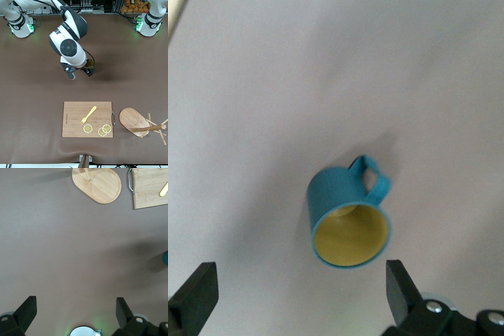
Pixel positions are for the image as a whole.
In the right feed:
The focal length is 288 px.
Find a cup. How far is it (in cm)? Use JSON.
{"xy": [347, 218], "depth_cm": 35.0}
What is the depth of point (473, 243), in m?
0.429
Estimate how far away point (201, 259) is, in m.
0.389
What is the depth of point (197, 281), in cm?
12.6
